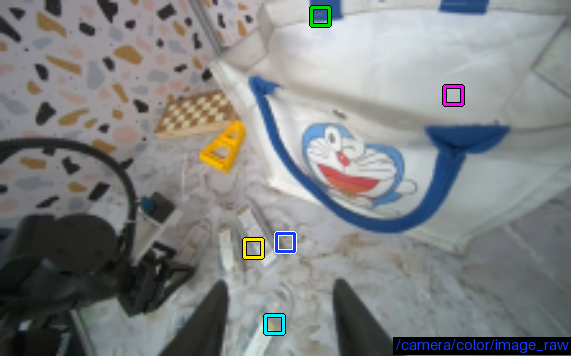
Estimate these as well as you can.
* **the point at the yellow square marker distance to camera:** 35.7 cm
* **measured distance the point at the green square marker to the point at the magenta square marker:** 19.4 cm
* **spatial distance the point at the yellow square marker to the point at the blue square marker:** 5.9 cm
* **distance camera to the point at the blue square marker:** 34.7 cm
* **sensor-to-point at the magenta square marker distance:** 25.3 cm
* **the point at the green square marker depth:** 26.0 cm
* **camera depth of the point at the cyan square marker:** 28.1 cm
